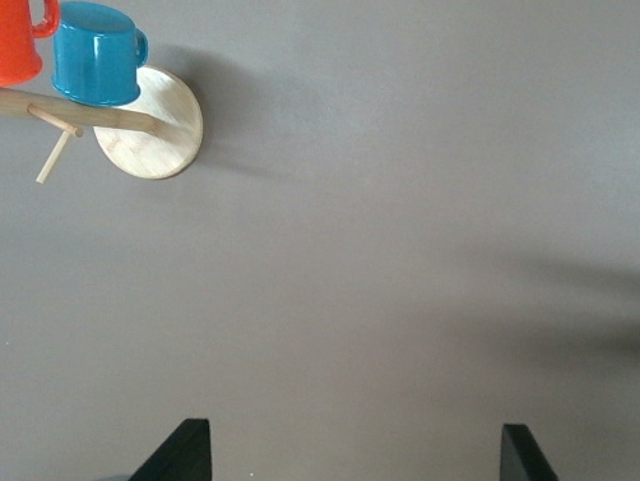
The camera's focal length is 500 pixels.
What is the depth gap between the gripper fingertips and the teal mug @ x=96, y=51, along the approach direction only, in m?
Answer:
0.288 m
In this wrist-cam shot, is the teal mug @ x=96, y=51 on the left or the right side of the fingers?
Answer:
left
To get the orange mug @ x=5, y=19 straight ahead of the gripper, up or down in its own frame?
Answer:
up
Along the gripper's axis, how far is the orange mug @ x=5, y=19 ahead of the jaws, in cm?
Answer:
17.5 cm
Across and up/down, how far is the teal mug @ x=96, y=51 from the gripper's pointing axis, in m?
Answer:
left 0.248 m and up 0.226 m
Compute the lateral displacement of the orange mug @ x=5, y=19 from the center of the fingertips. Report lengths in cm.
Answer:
left 24.0 cm
